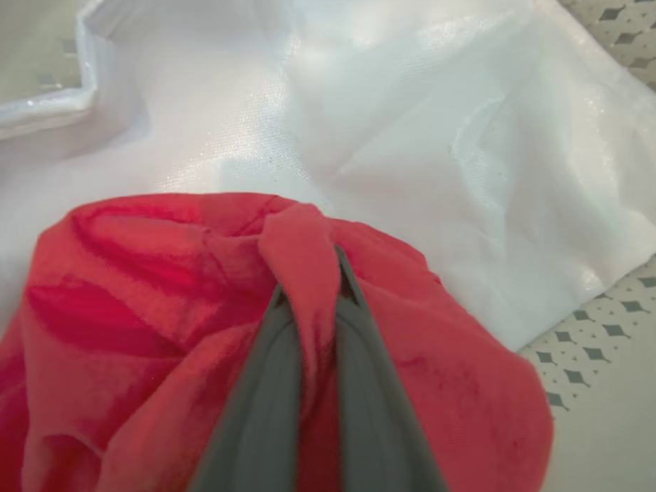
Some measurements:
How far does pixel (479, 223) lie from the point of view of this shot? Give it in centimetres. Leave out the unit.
17.3
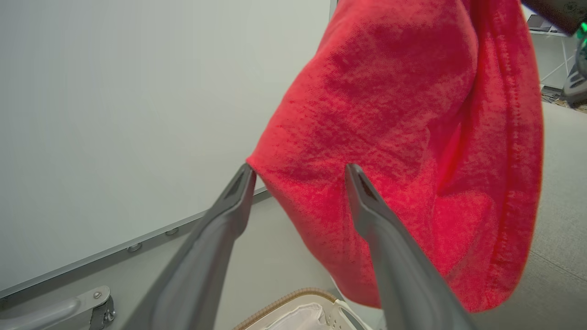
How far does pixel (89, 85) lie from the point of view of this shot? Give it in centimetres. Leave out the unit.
40.1
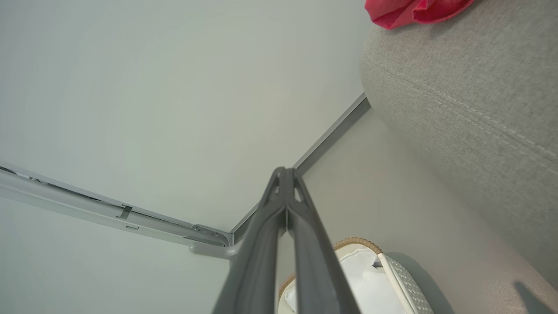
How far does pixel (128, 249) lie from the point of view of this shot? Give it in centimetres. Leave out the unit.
62.9
